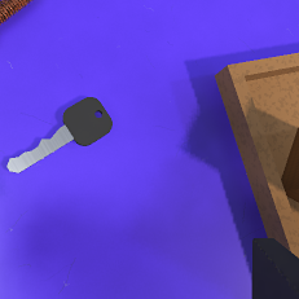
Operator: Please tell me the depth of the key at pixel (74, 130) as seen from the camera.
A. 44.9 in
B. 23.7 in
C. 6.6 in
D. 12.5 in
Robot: C.
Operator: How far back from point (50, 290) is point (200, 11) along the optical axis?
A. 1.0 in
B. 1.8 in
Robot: B.
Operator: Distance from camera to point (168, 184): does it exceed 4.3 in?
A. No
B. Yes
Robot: B.
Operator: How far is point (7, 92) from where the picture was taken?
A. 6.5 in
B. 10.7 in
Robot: A.
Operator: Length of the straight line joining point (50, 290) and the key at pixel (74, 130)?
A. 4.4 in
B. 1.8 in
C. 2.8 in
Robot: C.
